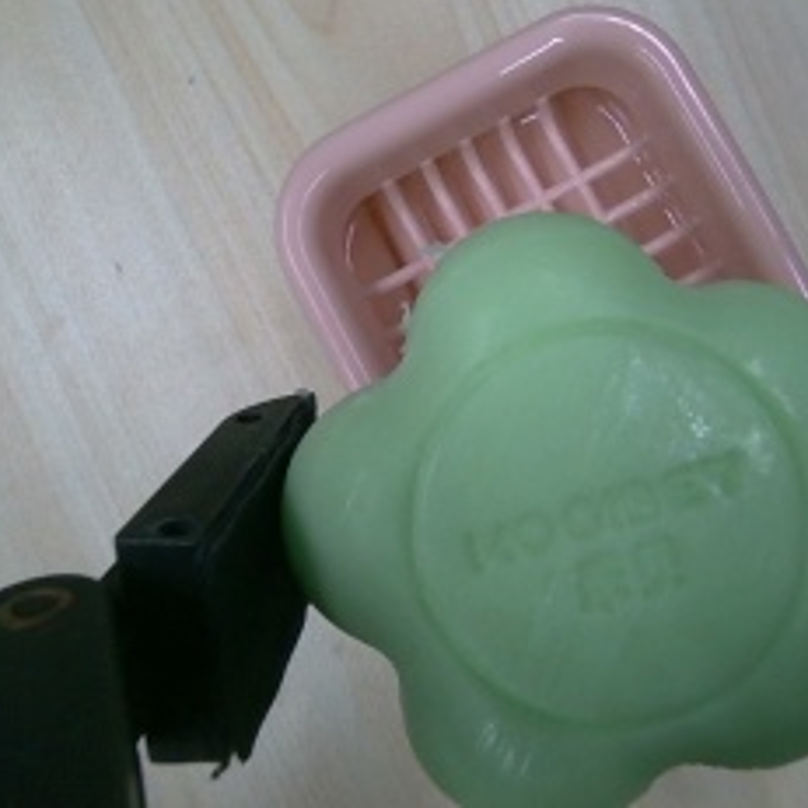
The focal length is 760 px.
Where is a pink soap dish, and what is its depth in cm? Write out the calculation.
Pixel: (564, 124)
Edge pixels: (277, 234), (734, 147)
Span in pixels = sqrt((734 - 277)^2 + (234 - 147)^2) = 465 px
Real span: about 8.6 cm
Depth = focal length * real span / span in pixels = 760 * 8.6 / 465 = 14.1 cm
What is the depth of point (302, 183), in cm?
13.9
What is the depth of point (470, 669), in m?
0.06
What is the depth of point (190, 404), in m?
0.17
